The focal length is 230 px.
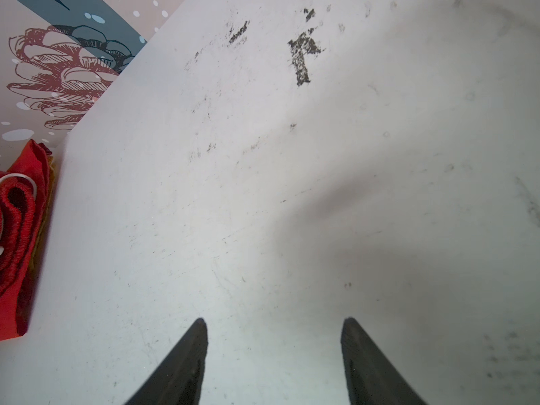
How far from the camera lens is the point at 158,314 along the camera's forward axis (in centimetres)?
20.0

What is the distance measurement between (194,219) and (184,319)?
75mm

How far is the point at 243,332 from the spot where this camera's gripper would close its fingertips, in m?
0.067

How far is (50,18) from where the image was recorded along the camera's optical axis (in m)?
0.344

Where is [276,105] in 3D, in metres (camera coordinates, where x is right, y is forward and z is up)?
(0.006, 0.179, 0.072)

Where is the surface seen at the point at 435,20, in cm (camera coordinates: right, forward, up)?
(9.5, 12.6, 9.8)

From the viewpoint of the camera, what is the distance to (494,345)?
89 millimetres

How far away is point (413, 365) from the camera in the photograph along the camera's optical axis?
10.1cm

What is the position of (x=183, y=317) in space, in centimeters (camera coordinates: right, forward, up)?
(-6.8, 18.3, -8.6)

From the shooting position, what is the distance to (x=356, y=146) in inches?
5.38

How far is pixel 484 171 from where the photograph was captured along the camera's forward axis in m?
0.101

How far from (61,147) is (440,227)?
0.632 metres

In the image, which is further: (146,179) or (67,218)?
(67,218)

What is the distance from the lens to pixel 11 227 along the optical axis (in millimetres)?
370

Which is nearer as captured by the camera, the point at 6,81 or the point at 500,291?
the point at 500,291

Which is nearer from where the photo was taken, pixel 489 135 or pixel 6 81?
pixel 489 135

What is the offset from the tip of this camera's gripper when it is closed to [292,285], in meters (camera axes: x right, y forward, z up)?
(0.013, 0.045, 0.002)

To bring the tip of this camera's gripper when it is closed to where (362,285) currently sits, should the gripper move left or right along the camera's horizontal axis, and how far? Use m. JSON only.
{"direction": "right", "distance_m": 0.048}

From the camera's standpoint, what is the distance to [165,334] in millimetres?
190

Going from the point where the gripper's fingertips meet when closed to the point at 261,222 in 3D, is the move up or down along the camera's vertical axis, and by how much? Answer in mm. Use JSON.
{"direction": "up", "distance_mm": 36}

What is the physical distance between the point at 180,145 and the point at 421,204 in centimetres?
21.9

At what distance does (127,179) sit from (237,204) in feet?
0.612

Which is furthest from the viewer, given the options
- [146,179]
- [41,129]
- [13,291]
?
[41,129]

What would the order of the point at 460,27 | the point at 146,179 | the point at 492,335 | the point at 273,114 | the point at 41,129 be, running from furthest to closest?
the point at 41,129 → the point at 146,179 → the point at 273,114 → the point at 460,27 → the point at 492,335

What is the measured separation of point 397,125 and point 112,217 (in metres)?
0.314

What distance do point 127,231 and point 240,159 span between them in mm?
164

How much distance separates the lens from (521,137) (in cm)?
9.7
